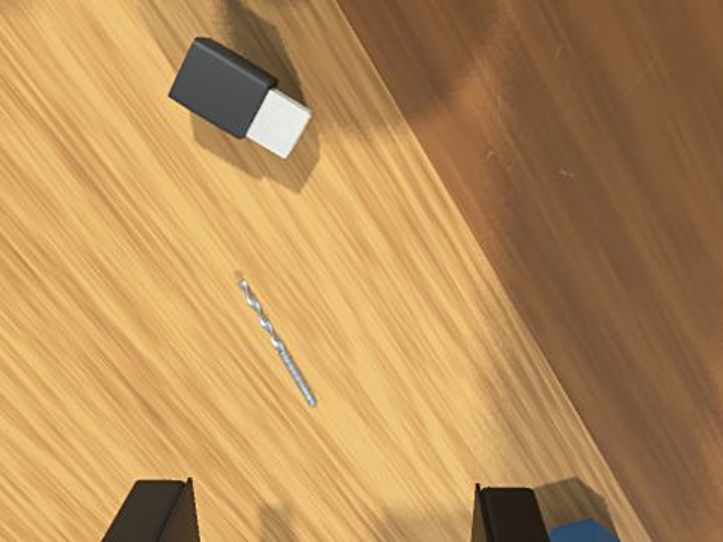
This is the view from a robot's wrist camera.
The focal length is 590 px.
> Work out how the tool tip must move in its own frame to touch the surface at (50, 130). [millimeters]
left by 85 mm, then up by 66 mm, then forward by 73 mm
> Left or right: where is the plug at pixel (238, 97) relative to the jaws?
left
> For alignment with the drill bit, what lateral step should the arm take, in millimeters?
left by 23 mm
> gap between jaw tips and the surface at (390, 238), in millimeters?
roughly 83 mm
> Determine if the end effector, advanced 90 mm along its pointing direction, would still be short of the plug at pixel (238, 97).
no
> From what the wrist cam shows, up or down to be dead-on the plug at pixel (238, 97)?
up
